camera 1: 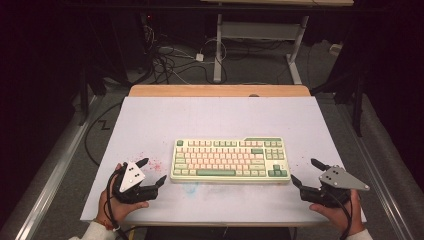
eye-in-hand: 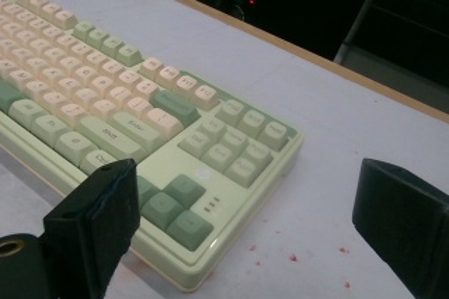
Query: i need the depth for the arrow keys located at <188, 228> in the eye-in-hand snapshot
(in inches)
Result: 6
